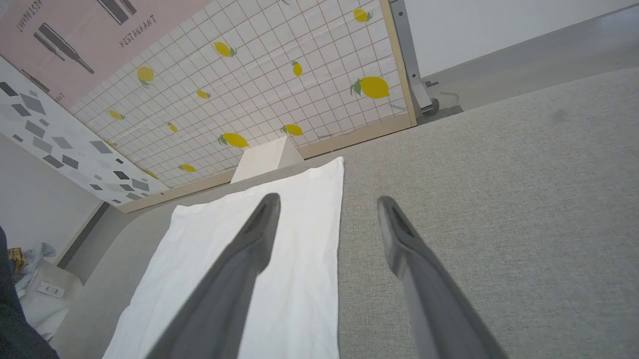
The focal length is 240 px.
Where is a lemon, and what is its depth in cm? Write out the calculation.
Position in the image: (229, 138)
Edge pixels: (220, 137), (247, 142)
Span in the image = sqrt((247 - 220)^2 + (142 - 137)^2) = 27 px
True span ≈ 11.7 cm
Distance = focal length * true span / span in the image = 240 * 11.7 / 27 = 104.0 cm
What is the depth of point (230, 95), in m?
0.875
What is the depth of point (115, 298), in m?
0.396
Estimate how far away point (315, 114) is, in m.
0.899
